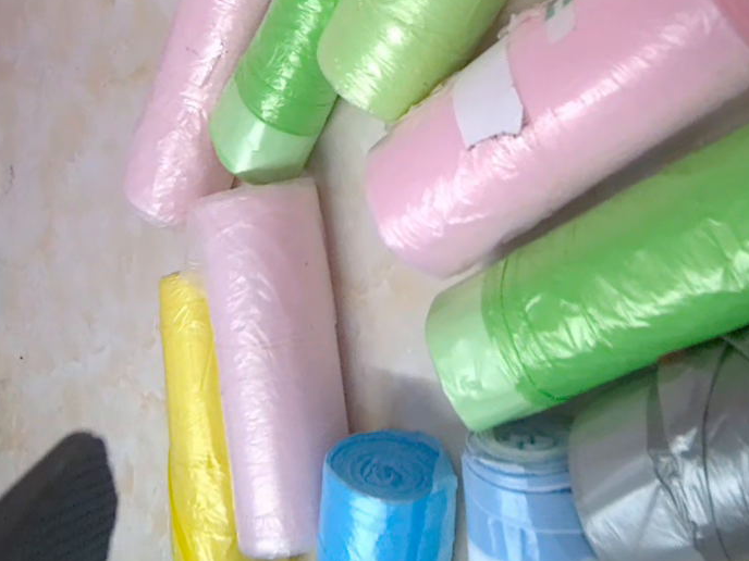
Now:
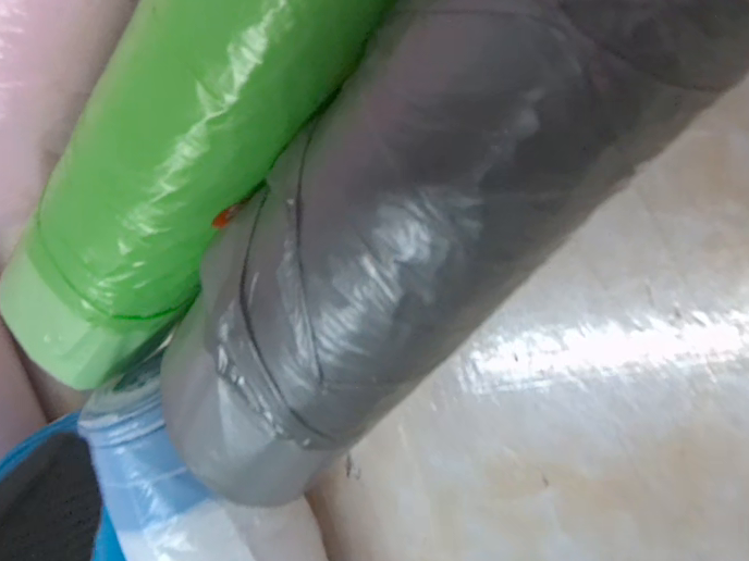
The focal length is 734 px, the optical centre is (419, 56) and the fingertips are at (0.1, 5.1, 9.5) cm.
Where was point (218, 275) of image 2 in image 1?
[677, 402]
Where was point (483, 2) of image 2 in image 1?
out of view
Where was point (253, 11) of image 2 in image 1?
out of view
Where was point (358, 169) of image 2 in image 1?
out of view
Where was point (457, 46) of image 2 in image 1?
out of view
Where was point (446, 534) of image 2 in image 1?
out of view
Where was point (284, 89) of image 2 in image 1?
out of view
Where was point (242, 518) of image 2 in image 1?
out of view
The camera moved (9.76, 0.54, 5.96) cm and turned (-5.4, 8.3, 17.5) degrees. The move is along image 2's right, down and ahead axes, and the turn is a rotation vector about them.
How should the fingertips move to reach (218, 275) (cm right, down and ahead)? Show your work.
Same point in image 1: (677, 402)
Lens distortion: small
With the camera's turn undone = (677, 402) rotated by (5.4, -8.3, -17.5) degrees = (631, 239)
Shift in x = 631 - 218 = 413 px
Pixels from centre = 631 - 419 = 212 px
Depth = (focal length * move right - pixels from centre * move ahead) / shift = (734 * 9.76 - 212 * 5.96) / 413 = (7163.84 - 1263.52) / 413 = 5900.32 / 413 = 14.3 cm
Right of the camera ~ -3.9 cm
Down from the camera ~ 4.0 cm
From the fingertips = (right, down, depth) - fingertips = (-3.9, 4.0, 14.3) - (0.1, 5.1, 9.5) = (-4.0, -1.1, 4.8) cm
Between the fingers? no
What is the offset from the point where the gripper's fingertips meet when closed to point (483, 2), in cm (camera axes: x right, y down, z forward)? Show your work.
Same point in image 1: out of view, so can't triangulate
Depth by eye ~ 10.6 cm
Right of the camera = (x - centre x) * depth / focal length = (483 - 419) * 10.6 / 734 = 0.9 cm
Down from the camera = (y - centre y) * depth / focal length = (2 - 56) * 10.6 / 734 = -0.8 cm
From the fingertips = (right, down, depth) - fingertips = (0.9, -0.8, 10.6) - (0.1, 5.1, 9.5) = (0.8, -5.9, 1.1) cm
Between the fingers? no
